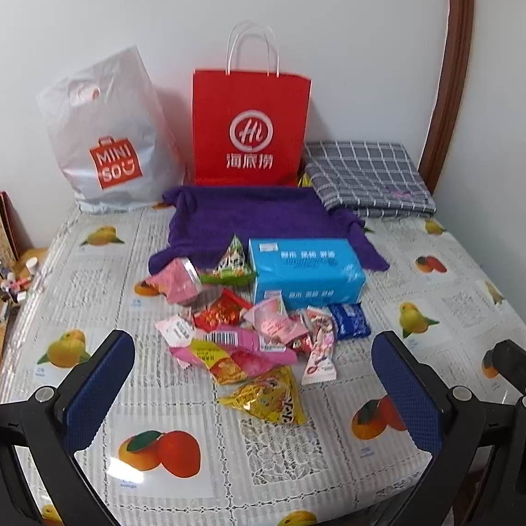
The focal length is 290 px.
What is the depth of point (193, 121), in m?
0.49
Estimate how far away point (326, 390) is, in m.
0.29
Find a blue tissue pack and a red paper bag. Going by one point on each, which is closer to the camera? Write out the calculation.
Blue tissue pack: pixel (311, 271), depth ≈ 36.7 cm
Red paper bag: pixel (249, 118), depth ≈ 50.8 cm
Compare the depths: 36.7 < 50.8
Answer: blue tissue pack
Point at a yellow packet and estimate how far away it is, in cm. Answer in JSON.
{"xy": [270, 396], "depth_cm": 25.4}
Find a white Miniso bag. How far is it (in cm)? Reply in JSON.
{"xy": [113, 143], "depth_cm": 45.2}
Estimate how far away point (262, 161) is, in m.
0.57
